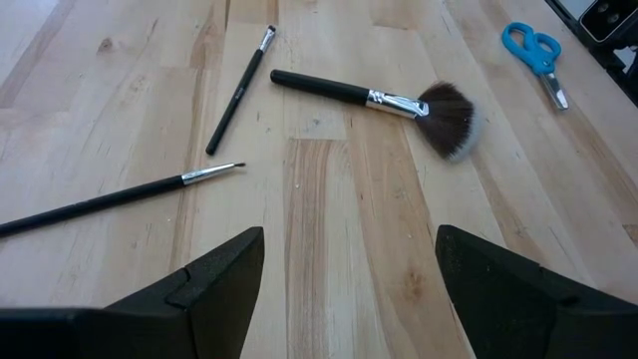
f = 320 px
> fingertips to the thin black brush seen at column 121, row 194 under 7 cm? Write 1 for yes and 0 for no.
0
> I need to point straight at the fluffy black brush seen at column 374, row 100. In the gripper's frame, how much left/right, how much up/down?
right by 2.6 cm / up by 3.3 cm
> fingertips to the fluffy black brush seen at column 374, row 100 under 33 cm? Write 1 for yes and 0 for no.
1
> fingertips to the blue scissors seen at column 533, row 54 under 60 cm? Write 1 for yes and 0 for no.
1
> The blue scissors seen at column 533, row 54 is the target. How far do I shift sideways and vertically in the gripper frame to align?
right by 18.5 cm / up by 6.6 cm
